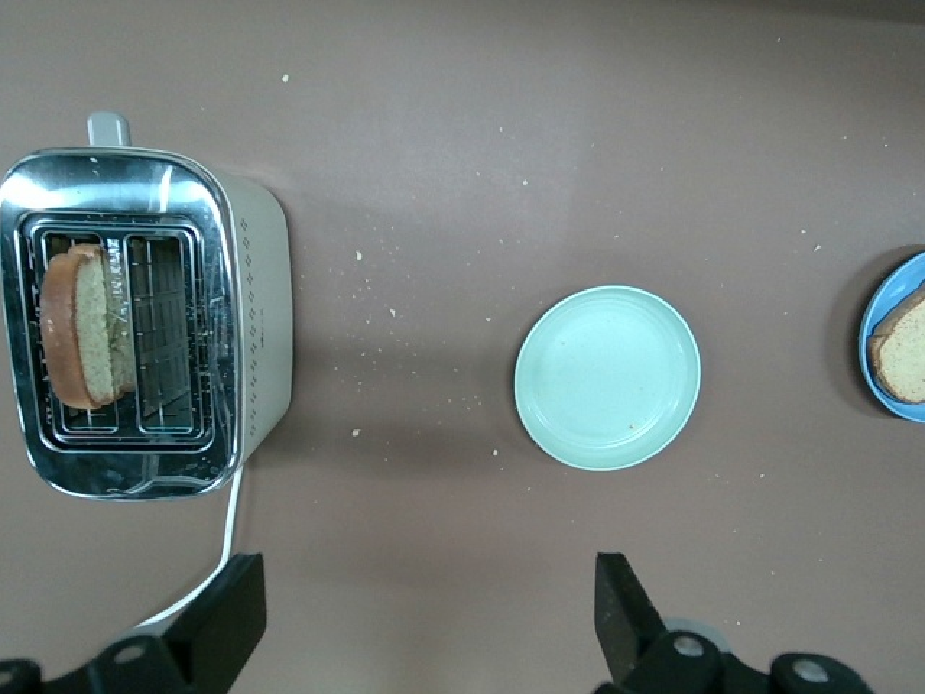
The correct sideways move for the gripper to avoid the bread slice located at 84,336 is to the right.
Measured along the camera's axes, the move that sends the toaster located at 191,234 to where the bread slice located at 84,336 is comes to 5.2cm to the left, 6.9cm down and 3.0cm back.
